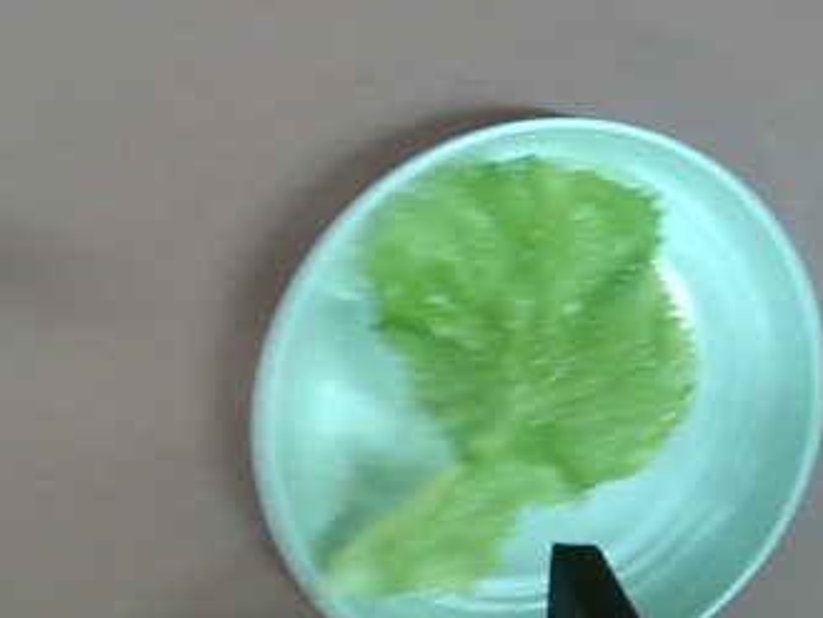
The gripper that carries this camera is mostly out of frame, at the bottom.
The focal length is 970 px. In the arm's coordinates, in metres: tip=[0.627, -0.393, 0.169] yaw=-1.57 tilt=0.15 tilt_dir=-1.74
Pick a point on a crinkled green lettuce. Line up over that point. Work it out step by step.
Crinkled green lettuce: at (541, 339)
Spot straight below the gripper: (218, 360)
Gap right in the image ≈ 0.107 m
Gap up in the image ≈ 0.005 m
Image right, in the arm's axes = (cos(yaw), sin(yaw)) = (cos(-1.57), sin(-1.57)) = (0.001, -1.000)
Image up, in the arm's axes = (-sin(yaw), cos(yaw)) = (1.000, 0.001)
Move = gap right · image right + gap up · image up = 0.107 · (0.001, -1.000) + 0.005 · (1.000, 0.001) = (0.005, -0.107) m
Target = tip + move = (0.627, -0.393) + (0.005, -0.107) = (0.632, -0.500) m
Length of the move = √(0.005² + (-0.107)²) = 0.107 m
Lined up before moving (within 0.02 m)? 0.107 ≥ 0.02, so no
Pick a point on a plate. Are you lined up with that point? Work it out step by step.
Plate: at (684, 531)
Spot straight below the gripper: (218, 360)
Gap right in the image ≈ 0.165 m
Gap up in the image ≈ -0.071 m
Image right, in the arm's axes = (cos(yaw), sin(yaw)) = (cos(-1.57), sin(-1.57)) = (0.001, -1.000)
Image up, in the arm's axes = (-sin(yaw), cos(yaw)) = (1.000, 0.001)
Move = gap right · image right + gap up · image up = 0.165 · (0.001, -1.000) + (-0.071) · (1.000, 0.001) = (-0.071, -0.165) m
Target = tip + move = (0.627, -0.393) + (-0.071, -0.165) = (0.556, -0.558) m
Length of the move = √((-0.071)² + (-0.165)²) = 0.180 m
Lined up (within 0.02 m)? 0.180 ≥ 0.02, so no
